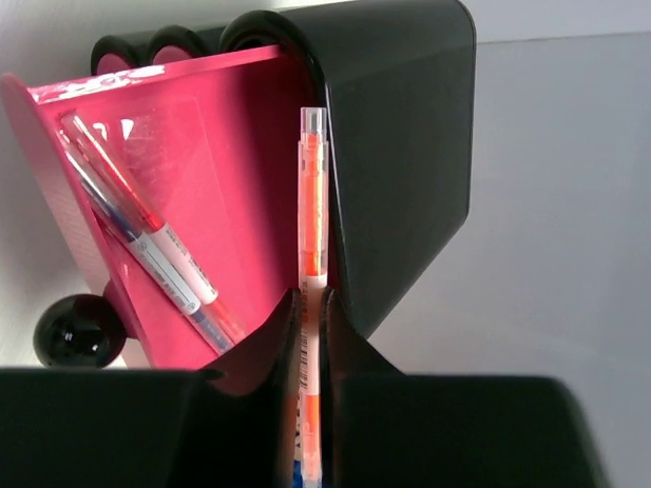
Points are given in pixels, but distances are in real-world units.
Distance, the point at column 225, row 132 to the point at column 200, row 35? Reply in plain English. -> Estimated: 2.2 inches.
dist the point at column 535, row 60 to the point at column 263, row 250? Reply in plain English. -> The distance is about 20.1 inches.
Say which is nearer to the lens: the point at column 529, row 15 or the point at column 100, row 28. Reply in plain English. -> It's the point at column 100, row 28.
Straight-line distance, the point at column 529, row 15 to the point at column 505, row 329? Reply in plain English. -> roughly 15.6 inches
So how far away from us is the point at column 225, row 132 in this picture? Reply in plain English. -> 7.9 inches or so.
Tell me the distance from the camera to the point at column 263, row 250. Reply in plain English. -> It's 9.2 inches away.
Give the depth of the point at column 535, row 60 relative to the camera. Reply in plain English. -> The point at column 535, row 60 sits about 21.6 inches away.
